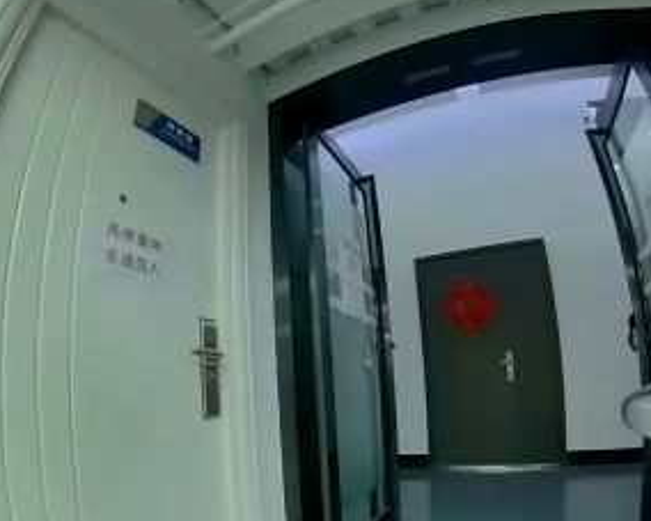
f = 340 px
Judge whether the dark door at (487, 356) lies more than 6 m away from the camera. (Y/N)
N
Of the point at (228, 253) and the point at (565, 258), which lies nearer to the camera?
The point at (228, 253)
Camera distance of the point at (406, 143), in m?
4.47 m
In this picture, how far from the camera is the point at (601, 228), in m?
3.24 m
